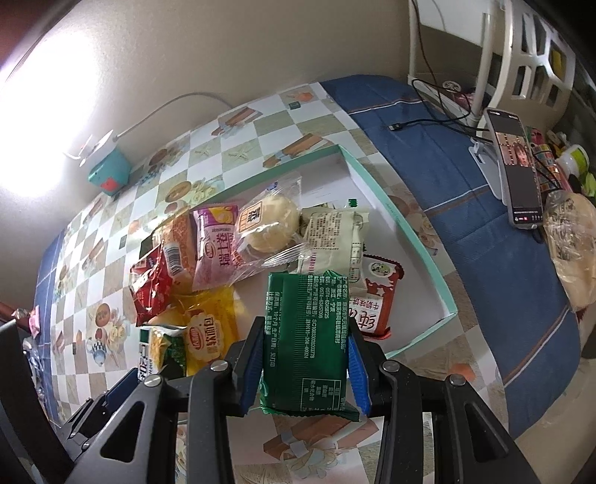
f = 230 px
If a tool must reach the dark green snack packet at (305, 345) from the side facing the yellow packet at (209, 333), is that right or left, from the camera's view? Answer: Left
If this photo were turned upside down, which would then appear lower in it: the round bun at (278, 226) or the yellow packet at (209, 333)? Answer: The round bun
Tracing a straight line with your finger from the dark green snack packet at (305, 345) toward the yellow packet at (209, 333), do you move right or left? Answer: Left
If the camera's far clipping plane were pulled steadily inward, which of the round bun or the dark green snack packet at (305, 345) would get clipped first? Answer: The round bun
